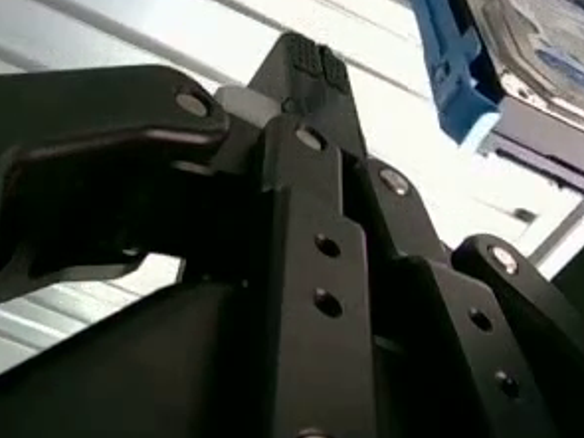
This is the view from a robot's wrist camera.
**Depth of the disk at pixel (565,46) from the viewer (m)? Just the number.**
0.272

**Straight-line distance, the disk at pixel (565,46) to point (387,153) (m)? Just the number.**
0.156

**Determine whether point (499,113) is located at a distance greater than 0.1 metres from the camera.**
yes

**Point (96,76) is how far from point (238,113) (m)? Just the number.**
0.030

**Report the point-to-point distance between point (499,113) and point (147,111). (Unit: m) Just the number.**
0.131

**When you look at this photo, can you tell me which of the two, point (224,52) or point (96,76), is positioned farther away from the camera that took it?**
point (224,52)

